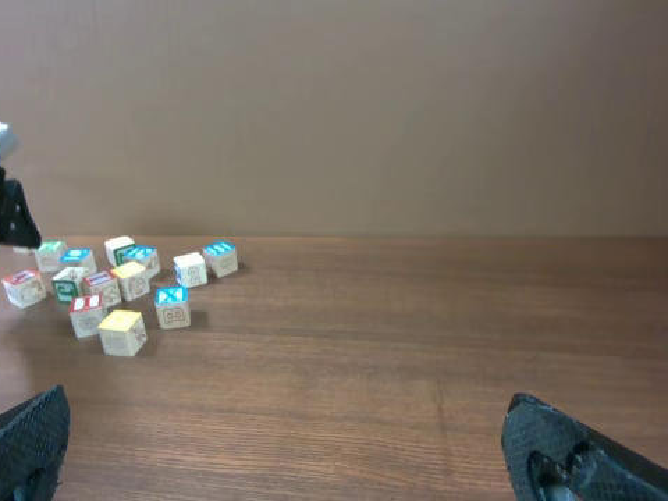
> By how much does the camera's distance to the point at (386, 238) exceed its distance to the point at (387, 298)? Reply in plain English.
Seen from the camera, the point at (386, 238) lies further off than the point at (387, 298) by about 13.5 cm.
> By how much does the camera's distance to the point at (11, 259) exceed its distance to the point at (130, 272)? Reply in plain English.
Seen from the camera, the point at (11, 259) lies further off than the point at (130, 272) by about 8.8 cm.
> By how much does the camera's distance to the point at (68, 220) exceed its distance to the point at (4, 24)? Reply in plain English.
Seen from the camera, the point at (68, 220) lies further off than the point at (4, 24) by about 11.7 cm.
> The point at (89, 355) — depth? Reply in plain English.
The z-distance from the camera to the point at (89, 355) is 38.7 cm.
